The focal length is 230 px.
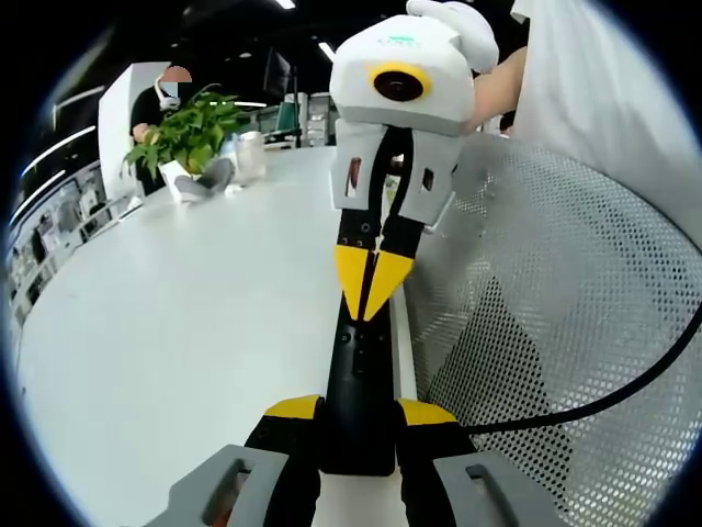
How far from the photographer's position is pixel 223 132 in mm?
438

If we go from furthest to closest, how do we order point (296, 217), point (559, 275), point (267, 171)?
point (267, 171) > point (296, 217) > point (559, 275)

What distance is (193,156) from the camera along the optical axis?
41.4 centimetres

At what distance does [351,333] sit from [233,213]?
13.99 inches

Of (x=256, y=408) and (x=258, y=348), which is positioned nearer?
(x=256, y=408)

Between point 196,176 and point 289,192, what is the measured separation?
0.318 m

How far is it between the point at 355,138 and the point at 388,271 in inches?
3.34

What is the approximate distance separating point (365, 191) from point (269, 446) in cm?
13.3

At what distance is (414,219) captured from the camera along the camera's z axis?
0.128m

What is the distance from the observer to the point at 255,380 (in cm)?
13.4

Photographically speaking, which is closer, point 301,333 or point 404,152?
point 404,152

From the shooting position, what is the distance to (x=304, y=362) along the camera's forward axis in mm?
149

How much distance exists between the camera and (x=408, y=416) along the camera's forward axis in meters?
0.087

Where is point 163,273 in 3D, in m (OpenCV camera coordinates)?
(-0.261, -0.014, 0.221)

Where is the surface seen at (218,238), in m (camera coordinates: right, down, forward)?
(-0.210, -0.067, 0.286)

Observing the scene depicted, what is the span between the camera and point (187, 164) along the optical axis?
416 mm

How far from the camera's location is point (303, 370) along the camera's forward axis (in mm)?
144
